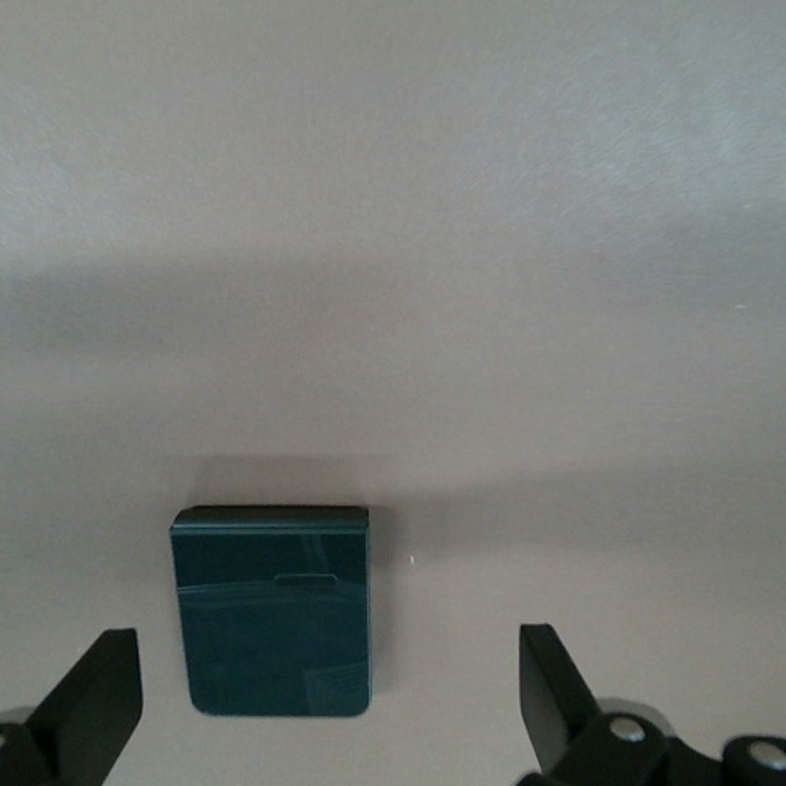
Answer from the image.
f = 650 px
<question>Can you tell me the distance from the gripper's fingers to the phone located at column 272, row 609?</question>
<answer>Measured at the fingertips, my distance to the phone located at column 272, row 609 is 3.0 inches.</answer>
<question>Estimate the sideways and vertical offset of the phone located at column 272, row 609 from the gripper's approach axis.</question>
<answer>The alignment correction needed for the phone located at column 272, row 609 in the tool frame is 1.0 inches to the left and 0.9 inches down.</answer>
